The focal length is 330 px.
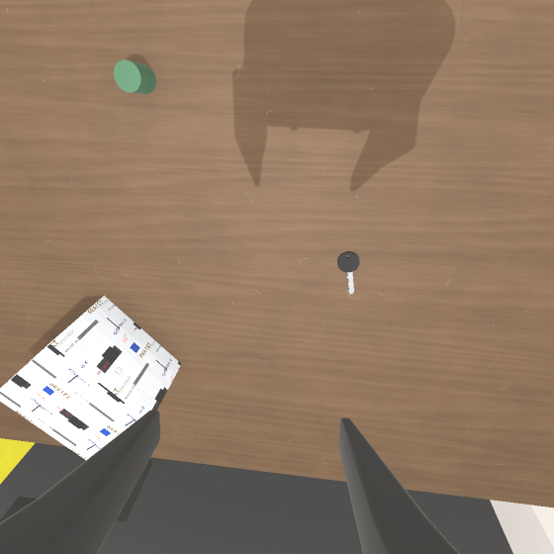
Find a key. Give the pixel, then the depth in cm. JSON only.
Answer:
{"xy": [348, 266], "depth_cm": 36.1}

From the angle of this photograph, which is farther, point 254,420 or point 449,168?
point 254,420

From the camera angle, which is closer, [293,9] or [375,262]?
[293,9]

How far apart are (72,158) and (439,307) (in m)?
0.430

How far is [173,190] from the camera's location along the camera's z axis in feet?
1.140

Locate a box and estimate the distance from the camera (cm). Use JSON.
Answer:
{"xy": [92, 380], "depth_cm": 35.2}

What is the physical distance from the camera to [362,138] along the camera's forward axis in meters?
0.306

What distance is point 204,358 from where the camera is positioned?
1.475 ft

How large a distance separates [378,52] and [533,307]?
309 mm

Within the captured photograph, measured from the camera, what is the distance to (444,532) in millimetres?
1752

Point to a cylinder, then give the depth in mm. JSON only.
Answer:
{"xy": [135, 77], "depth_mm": 276}

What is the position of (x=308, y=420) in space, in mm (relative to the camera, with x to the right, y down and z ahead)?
(46, 211, 482)

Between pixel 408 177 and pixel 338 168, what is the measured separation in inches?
2.62

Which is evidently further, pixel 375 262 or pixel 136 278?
pixel 136 278

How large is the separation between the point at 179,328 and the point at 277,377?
147mm

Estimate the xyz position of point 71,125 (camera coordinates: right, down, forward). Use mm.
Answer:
(-205, -151, 329)

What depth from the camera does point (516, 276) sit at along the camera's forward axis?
1.146 feet

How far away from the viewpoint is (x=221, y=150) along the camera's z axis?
324 millimetres

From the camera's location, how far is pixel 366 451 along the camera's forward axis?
0.308 feet

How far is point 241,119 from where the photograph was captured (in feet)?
1.015
